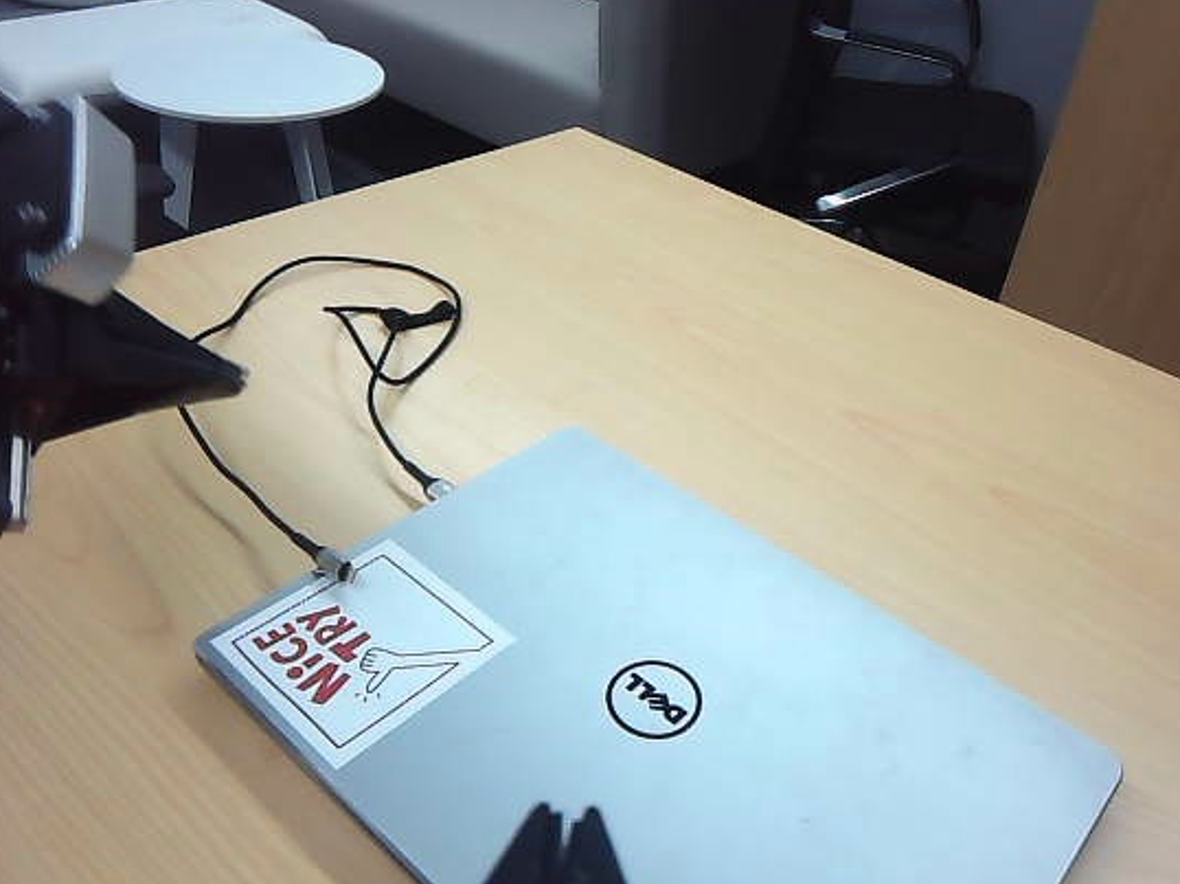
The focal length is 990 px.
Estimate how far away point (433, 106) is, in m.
2.487
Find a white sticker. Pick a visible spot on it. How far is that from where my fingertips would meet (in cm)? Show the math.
Where the fingertips would meet: at (570, 850), depth: about 9.6 cm
White sticker: at (352, 656), depth: about 42.1 cm
Ahead = object depth - fingertip depth = 42.1 - 9.6 = 32.5 cm
Right of the fingertips: about -12.2 cm
Down from the fingertips: about 4.5 cm
Distance = sqrt(ahead^2 + right^2 + down^2) = sqrt(32.5^2 + (-12.2)^2 + 4.5^2) = 35.0 cm
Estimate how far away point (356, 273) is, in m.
0.727
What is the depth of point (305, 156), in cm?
200.6
